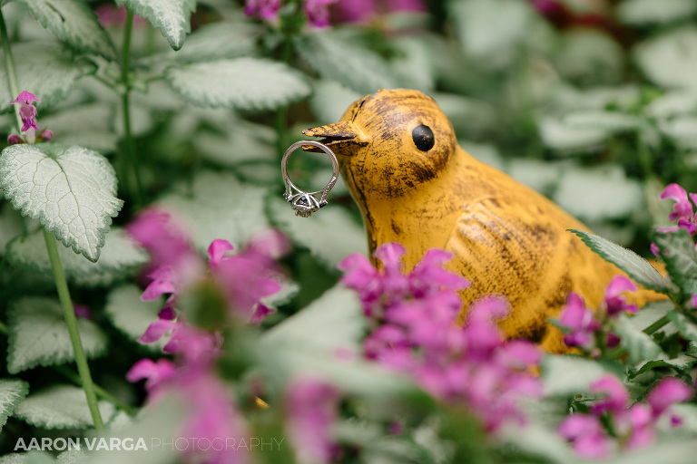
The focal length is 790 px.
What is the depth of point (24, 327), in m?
0.28
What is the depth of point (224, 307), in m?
0.19
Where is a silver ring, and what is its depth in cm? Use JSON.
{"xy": [301, 196], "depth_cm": 27.7}
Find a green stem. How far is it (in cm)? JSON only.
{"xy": [73, 330], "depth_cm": 26.2}
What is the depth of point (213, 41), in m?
0.34
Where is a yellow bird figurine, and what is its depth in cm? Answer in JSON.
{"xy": [461, 211], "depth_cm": 27.2}
